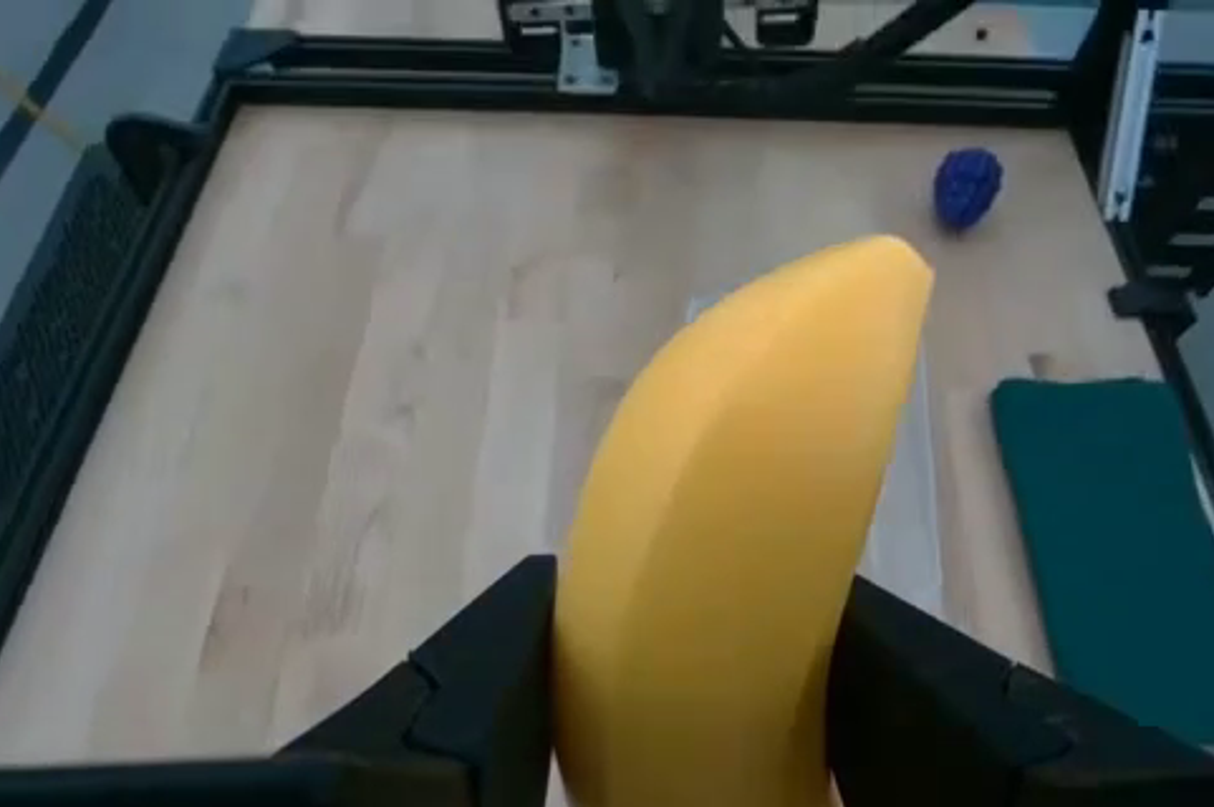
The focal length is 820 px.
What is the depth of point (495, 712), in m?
0.066
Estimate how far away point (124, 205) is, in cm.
76.0
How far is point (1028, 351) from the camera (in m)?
0.570
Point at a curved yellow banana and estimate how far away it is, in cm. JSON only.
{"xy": [728, 495], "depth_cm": 7.6}
